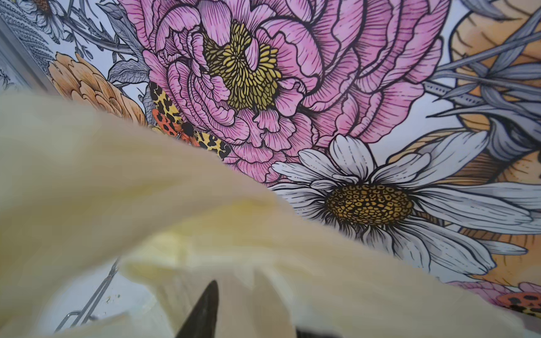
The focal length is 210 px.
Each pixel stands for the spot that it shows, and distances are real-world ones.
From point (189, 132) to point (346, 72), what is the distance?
0.838 ft

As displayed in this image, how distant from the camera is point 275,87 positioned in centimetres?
24.2

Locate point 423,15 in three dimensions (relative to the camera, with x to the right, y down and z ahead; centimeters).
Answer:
(11.1, -10.5, 16.5)

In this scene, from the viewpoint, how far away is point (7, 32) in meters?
0.362

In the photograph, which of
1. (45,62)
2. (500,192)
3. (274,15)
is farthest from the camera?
(45,62)

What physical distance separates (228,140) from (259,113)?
0.080 metres

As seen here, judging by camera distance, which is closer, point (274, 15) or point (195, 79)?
point (274, 15)

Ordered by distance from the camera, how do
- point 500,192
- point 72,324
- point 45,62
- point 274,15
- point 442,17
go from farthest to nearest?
point 45,62
point 72,324
point 500,192
point 274,15
point 442,17

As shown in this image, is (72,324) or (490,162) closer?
(490,162)

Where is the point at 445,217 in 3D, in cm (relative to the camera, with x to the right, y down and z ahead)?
(20.3, 5.3, 26.0)

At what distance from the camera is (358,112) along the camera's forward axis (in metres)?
0.224

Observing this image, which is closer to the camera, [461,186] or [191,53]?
[461,186]

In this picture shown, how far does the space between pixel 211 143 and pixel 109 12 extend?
205 mm

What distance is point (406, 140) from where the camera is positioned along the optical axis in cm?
22.3

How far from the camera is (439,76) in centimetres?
18.3

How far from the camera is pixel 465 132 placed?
200 mm

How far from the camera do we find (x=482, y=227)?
25.0 cm

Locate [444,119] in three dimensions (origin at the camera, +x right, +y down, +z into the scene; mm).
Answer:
(153, -41, 200)

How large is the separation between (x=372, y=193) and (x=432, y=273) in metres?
0.168

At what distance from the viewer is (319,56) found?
206mm

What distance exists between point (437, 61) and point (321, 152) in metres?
0.129

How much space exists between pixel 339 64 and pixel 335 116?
50 millimetres

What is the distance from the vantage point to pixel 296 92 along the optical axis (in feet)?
0.773
